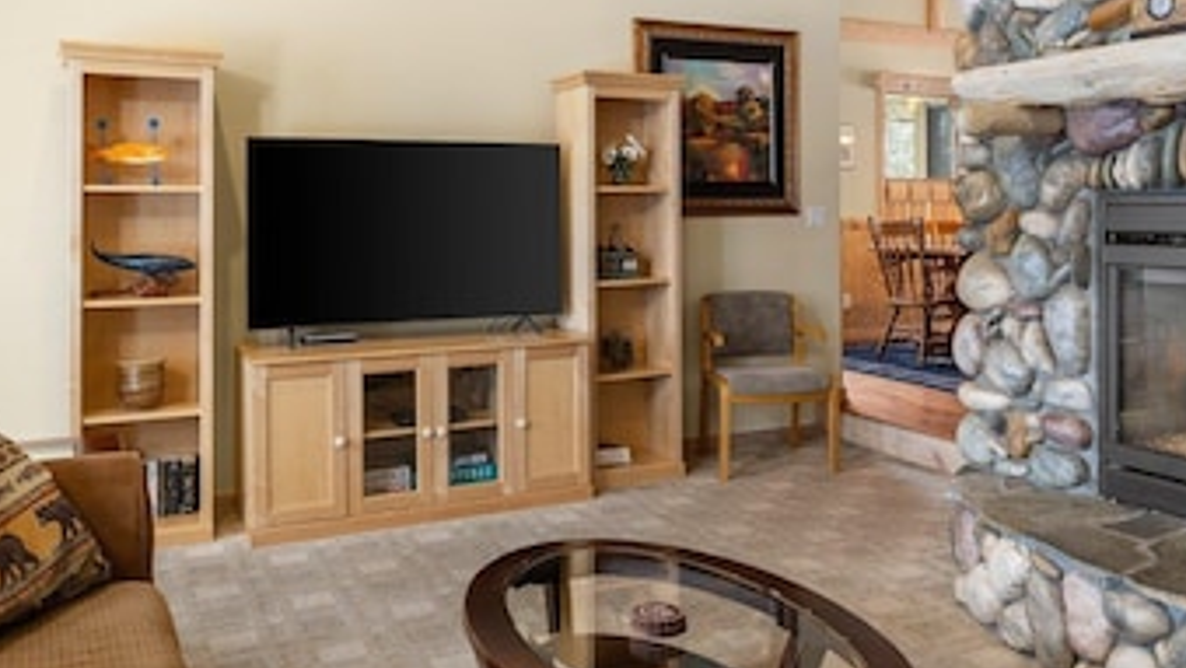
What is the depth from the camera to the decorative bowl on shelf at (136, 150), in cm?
427.3
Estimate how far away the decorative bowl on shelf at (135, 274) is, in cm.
419.5
